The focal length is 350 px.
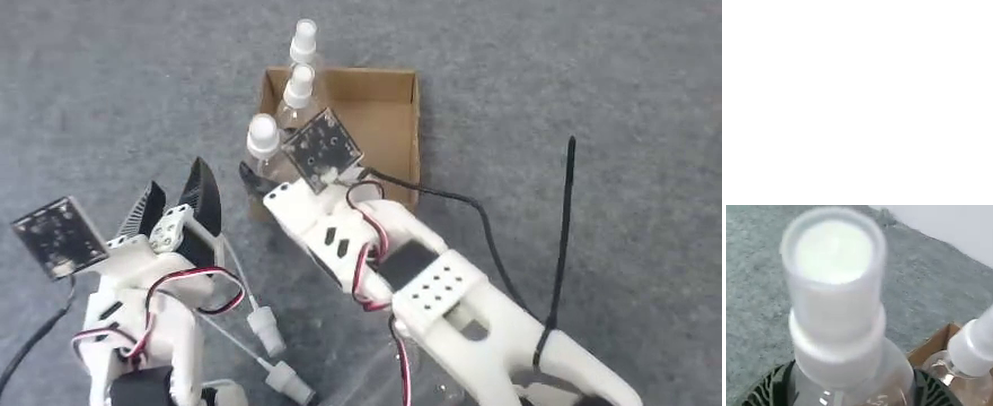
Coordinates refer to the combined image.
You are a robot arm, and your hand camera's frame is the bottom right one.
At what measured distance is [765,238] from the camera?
448 mm

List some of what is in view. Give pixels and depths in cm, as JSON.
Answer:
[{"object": "held bottle", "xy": [841, 351], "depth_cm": 8.5}]

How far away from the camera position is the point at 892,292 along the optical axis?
0.388 metres

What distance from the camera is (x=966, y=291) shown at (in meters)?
0.396

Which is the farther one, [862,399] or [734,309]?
[734,309]

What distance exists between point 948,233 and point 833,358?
0.404 meters

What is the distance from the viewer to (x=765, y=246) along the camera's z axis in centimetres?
43.5

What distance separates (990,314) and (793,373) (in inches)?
3.38

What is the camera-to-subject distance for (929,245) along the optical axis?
46.2 cm

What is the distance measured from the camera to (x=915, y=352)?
0.874 feet

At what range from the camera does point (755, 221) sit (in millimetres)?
478

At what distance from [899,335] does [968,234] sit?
17.8 centimetres

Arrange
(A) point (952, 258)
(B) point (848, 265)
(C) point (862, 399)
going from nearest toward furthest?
1. (B) point (848, 265)
2. (C) point (862, 399)
3. (A) point (952, 258)

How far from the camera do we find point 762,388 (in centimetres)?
11.2

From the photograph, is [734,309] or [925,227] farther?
[925,227]

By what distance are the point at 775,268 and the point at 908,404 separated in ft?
1.052

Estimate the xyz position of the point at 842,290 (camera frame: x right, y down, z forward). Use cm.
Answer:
(-0.3, -0.3, 6.9)

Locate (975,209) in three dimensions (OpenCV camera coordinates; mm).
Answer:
(138, -113, 414)
